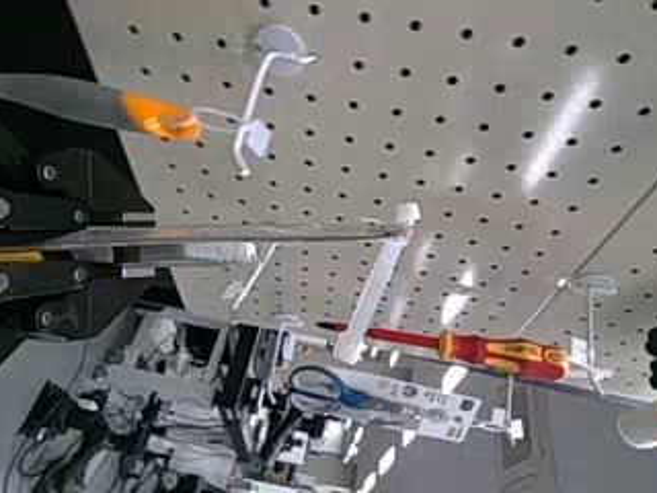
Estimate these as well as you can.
<question>does the point at (157,177) sit closer to the lens than the point at (210,391) does
Write 1 for yes and 0 for no.</question>
<answer>1</answer>
<question>What is the Euclidean distance between the point at (181,461) and the point at (501,270)?</question>
<answer>Approx. 371.9 centimeters.</answer>
<question>What's the z-distance of the point at (526,190) from the camera?</question>
<answer>Approx. 32.4 centimeters.</answer>
<question>What's the camera depth reading for the point at (76,393)?</question>
<answer>Approx. 216.9 centimeters.</answer>
<question>I need to know which of the point at (181,461) and the point at (501,270) is farther from the camera.</question>
<answer>The point at (181,461).</answer>
<question>Give the depth of the point at (337,294) relative to the camera.</question>
<answer>Approx. 48.4 centimeters.</answer>
<question>How far is the point at (337,294) from the point at (157,177)?</question>
<answer>Approx. 21.8 centimeters.</answer>
<question>dist the point at (210,391) to the point at (76,393)?</question>
<answer>Approx. 63.7 centimeters.</answer>
